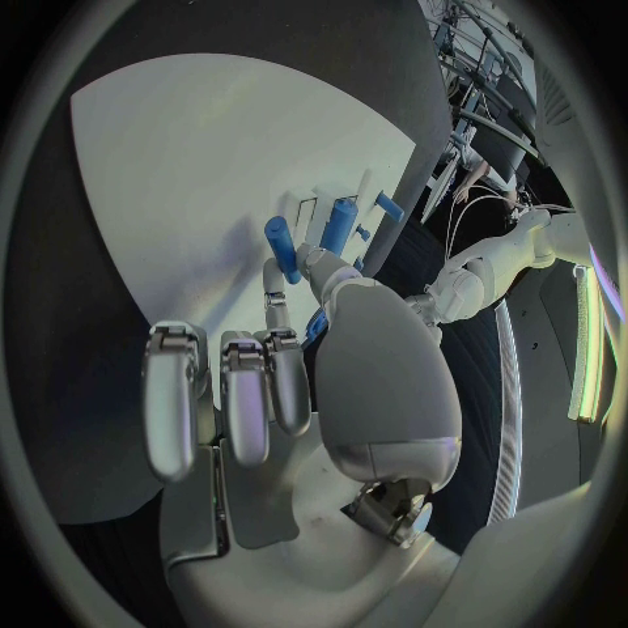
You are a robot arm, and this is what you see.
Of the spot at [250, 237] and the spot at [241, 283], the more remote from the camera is the spot at [241, 283].
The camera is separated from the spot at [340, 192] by 5.5 inches.
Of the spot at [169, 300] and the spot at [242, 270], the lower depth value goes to the spot at [169, 300].
